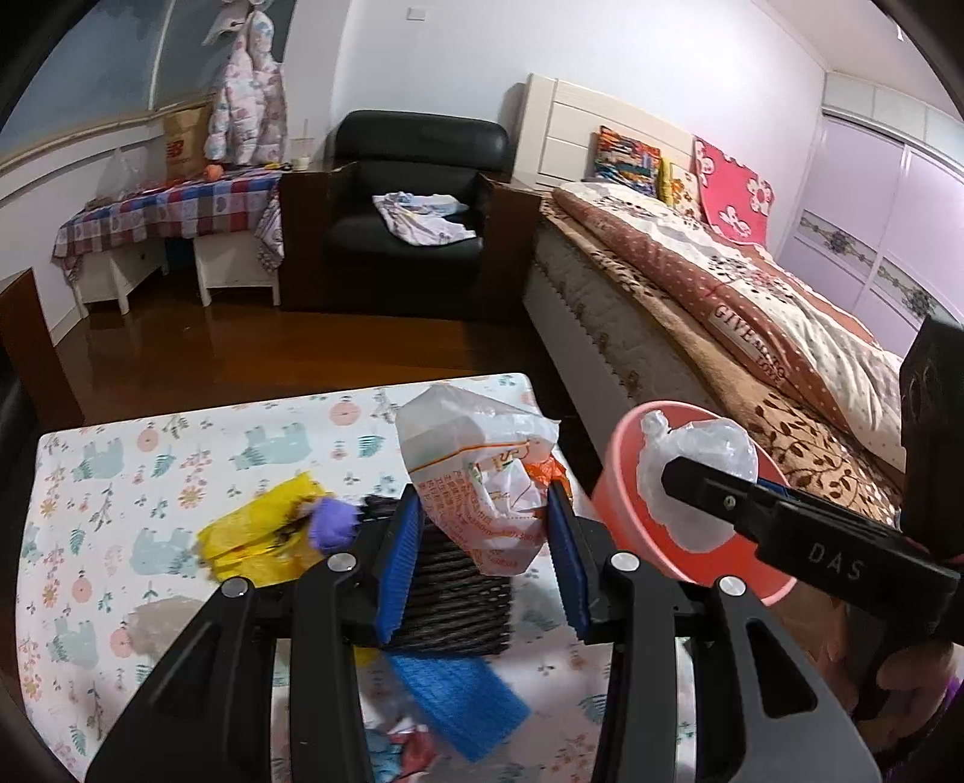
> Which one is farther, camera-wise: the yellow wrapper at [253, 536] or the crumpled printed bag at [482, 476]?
The yellow wrapper
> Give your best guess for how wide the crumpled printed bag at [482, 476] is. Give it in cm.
4 cm
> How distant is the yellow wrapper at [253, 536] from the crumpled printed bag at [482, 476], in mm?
165 mm
